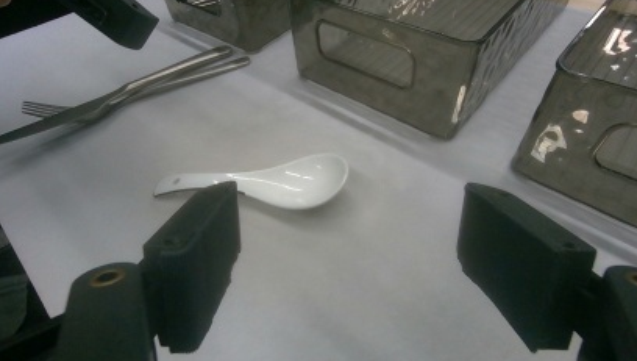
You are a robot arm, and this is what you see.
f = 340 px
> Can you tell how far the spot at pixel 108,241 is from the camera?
approx. 21.3 centimetres
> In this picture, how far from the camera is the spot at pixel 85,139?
approx. 27.7 centimetres
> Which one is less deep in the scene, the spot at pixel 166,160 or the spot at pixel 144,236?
the spot at pixel 144,236
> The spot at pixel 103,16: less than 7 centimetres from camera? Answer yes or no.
no
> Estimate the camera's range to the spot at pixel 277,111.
approx. 28.0 centimetres
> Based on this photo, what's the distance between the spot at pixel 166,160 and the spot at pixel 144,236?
approx. 6.6 centimetres
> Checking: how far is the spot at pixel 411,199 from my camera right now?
approx. 21.4 centimetres
